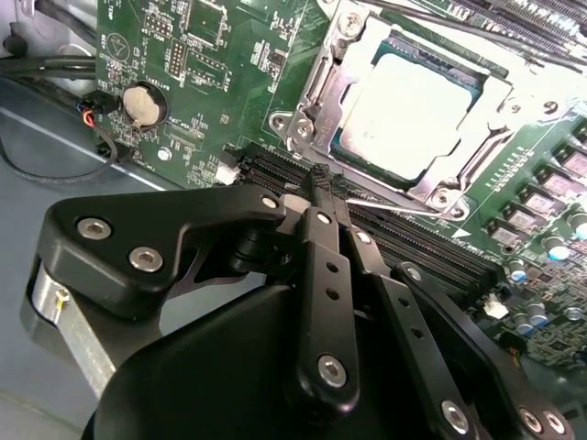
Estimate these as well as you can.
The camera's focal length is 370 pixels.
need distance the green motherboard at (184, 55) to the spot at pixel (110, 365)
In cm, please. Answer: 14.4
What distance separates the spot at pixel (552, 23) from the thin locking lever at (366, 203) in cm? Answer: 9.5
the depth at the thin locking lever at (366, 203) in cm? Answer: 17.5
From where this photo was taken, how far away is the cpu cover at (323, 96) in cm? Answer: 15.2
